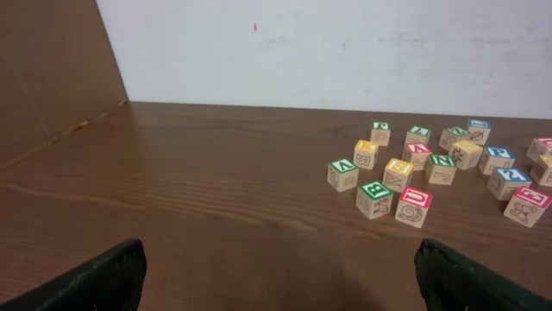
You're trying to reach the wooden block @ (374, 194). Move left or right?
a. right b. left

a. right

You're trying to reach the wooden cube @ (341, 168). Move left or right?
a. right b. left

a. right

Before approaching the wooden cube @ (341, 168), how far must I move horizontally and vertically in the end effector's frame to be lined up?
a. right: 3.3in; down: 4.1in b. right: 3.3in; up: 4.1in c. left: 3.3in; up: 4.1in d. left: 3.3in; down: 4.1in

a. right: 3.3in; down: 4.1in

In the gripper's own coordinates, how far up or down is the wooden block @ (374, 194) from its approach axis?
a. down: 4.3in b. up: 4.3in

a. down: 4.3in

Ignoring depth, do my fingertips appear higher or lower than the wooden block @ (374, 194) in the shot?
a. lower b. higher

a. lower

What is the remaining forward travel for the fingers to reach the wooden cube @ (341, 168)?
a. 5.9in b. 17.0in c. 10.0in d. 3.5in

c. 10.0in

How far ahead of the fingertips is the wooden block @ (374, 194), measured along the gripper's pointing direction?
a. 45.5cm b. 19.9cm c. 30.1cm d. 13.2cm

b. 19.9cm

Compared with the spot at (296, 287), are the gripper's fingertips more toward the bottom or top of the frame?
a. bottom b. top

b. top

